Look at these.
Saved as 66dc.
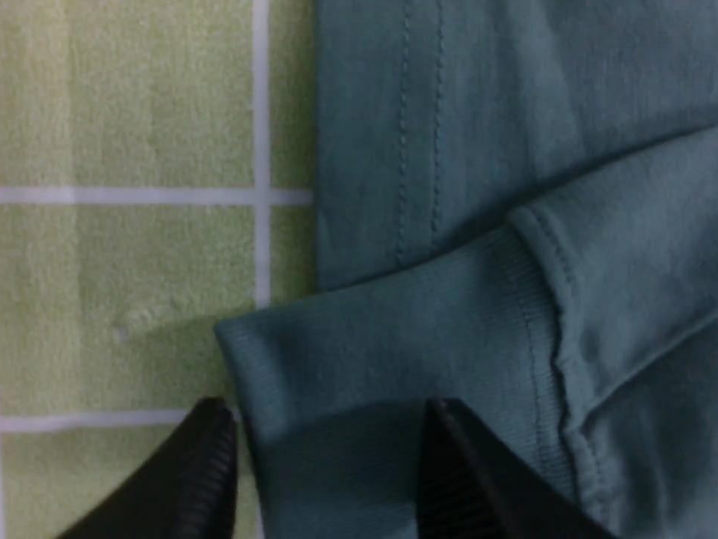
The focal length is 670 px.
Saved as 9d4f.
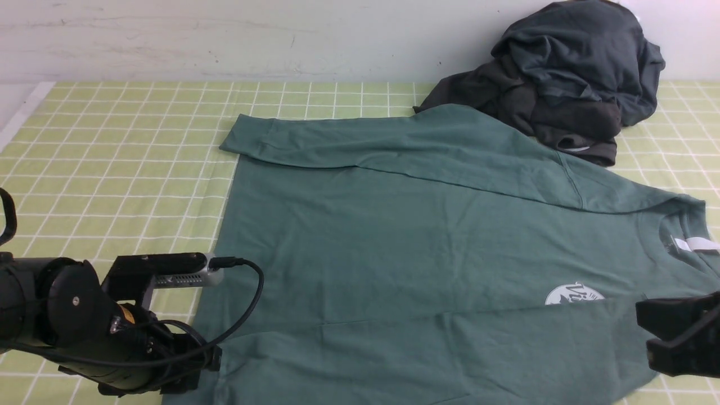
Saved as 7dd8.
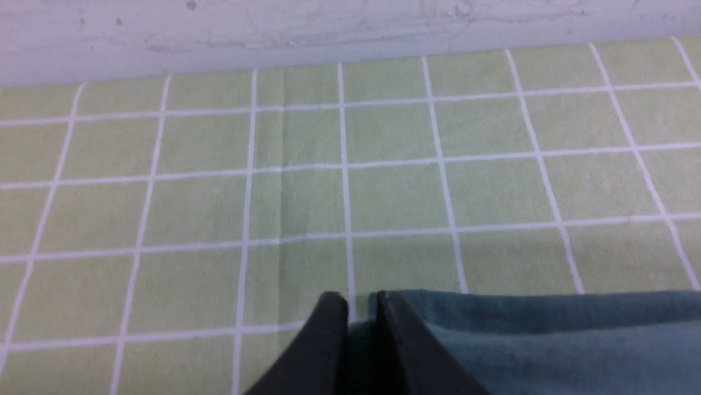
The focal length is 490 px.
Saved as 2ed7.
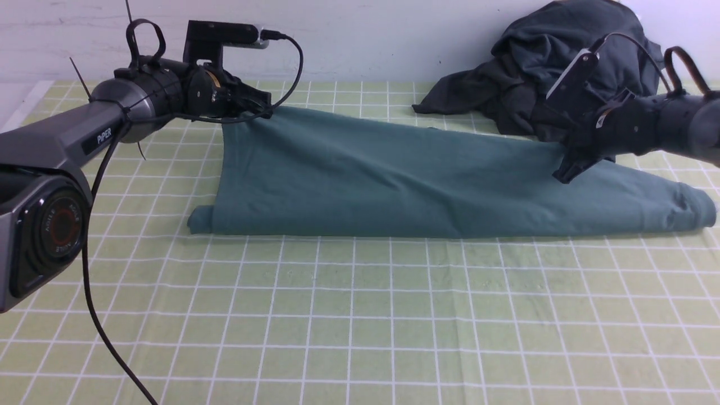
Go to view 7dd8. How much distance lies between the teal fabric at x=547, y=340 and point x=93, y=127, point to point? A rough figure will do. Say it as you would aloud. Ten inches
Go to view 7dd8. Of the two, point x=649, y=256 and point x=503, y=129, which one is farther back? Point x=503, y=129
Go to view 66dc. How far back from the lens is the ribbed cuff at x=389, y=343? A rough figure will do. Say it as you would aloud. Five inches
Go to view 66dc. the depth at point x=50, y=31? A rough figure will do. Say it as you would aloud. Four inches
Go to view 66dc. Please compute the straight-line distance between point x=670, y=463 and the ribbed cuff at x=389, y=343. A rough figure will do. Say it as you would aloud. Two inches
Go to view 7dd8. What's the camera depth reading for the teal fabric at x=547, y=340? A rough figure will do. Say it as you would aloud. Eight inches
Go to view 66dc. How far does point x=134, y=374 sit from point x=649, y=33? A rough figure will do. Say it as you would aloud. Four inches
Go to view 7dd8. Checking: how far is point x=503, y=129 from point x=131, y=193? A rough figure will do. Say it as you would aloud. Eight inches
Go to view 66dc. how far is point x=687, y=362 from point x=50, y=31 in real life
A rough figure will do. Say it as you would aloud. Five inches
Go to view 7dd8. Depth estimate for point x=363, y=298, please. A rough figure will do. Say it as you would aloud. Eight inches
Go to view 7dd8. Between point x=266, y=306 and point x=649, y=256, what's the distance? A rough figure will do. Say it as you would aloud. Seven inches
